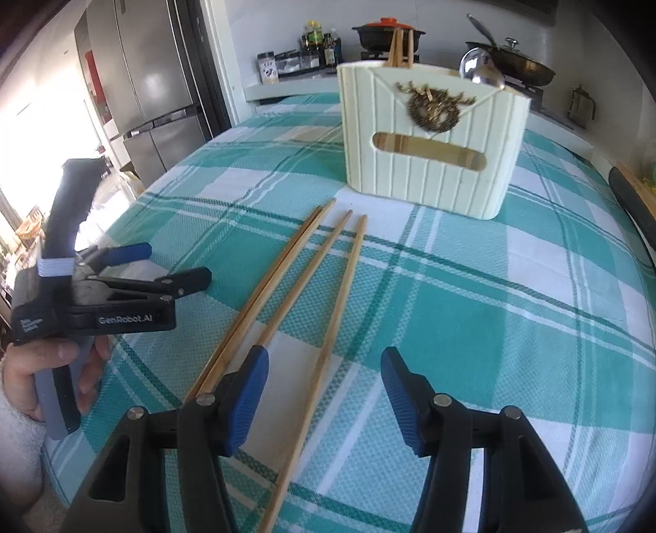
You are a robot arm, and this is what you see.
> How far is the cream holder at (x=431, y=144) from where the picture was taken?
About 6.5 in.
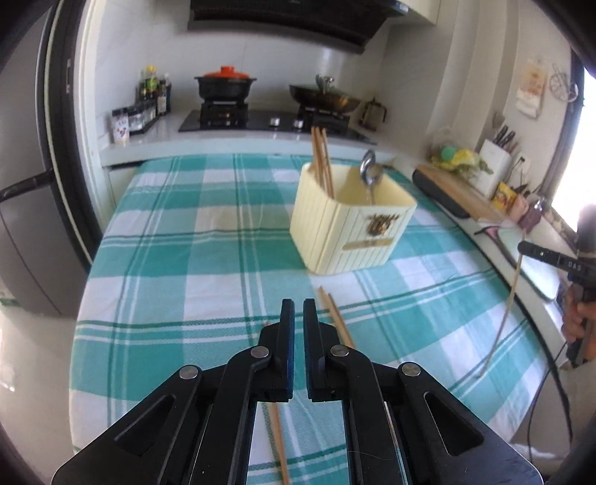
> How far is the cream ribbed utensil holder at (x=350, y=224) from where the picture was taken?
About 11.2 in.
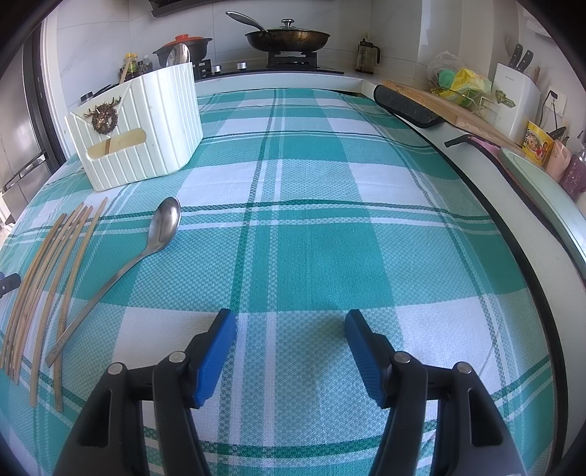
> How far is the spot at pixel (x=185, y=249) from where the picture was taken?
About 6.1 in.
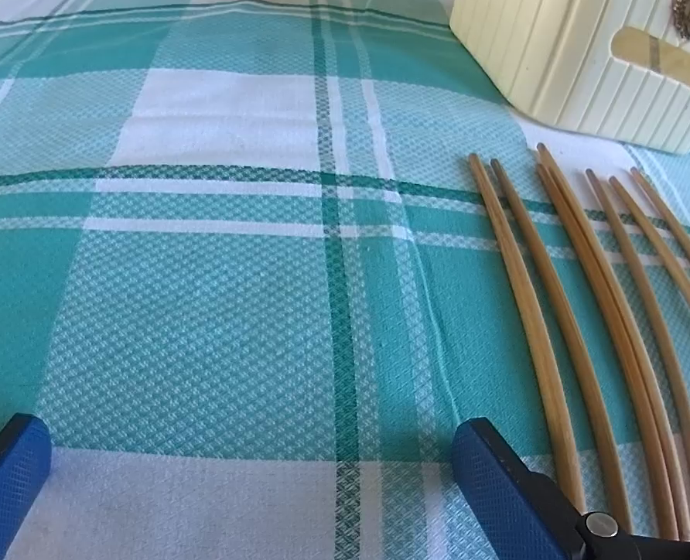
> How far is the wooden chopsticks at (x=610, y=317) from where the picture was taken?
About 5.9 in.
